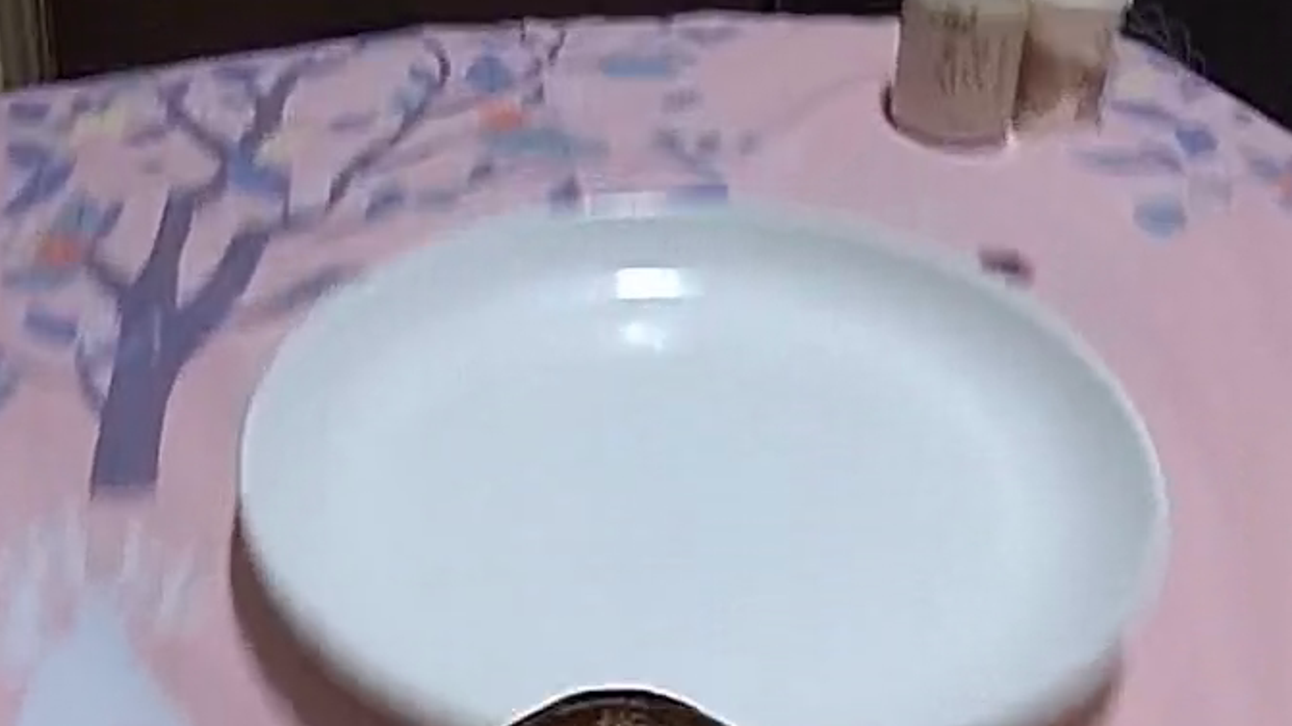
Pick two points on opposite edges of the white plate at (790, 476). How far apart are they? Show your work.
Real size ~ 25.2 cm
Opposite edges: (243, 445), (1168, 527)
Size in pixels = sqrt((1168 - 243)**2 + (527 - 445)**2) = 929 px
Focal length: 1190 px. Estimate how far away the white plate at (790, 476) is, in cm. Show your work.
Depth = focal length * real size / size in pixels = 1190 * 25.2 / 929 = 32.3 cm
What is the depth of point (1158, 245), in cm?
50.2
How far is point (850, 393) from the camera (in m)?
0.385
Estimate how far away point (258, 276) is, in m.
0.445
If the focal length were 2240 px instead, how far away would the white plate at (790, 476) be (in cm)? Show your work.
Depth = focal length * real size / size in pixels = 2240 * 25.2 / 929 = 60.8 cm
